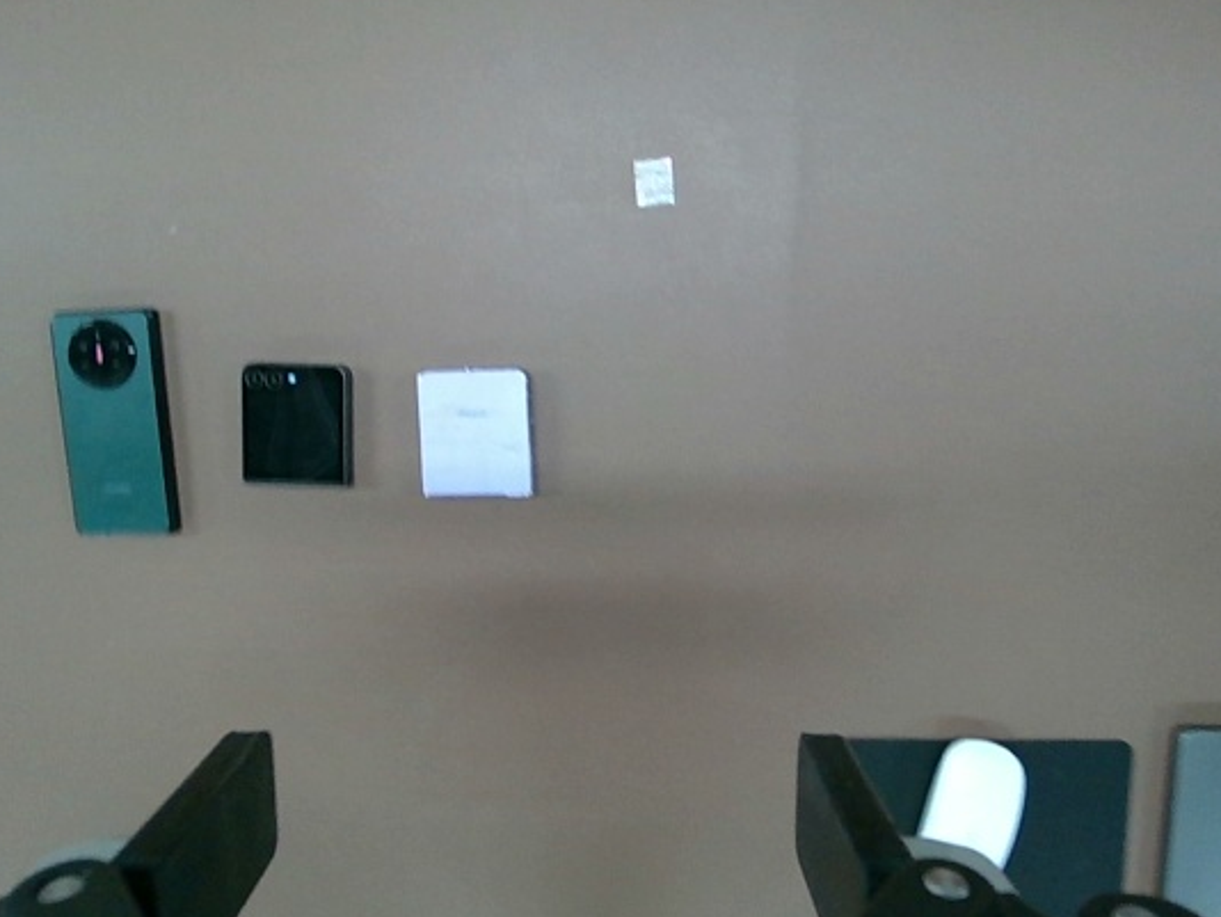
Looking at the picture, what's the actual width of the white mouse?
The real-world width of the white mouse is close to 6 cm.
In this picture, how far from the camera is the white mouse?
The distance between the lens and the white mouse is 61 cm.
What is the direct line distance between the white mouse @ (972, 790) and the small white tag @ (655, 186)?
The straight-line distance between the white mouse and the small white tag is 47 cm.
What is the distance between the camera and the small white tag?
Measured from the camera, the small white tag is 58 cm away.
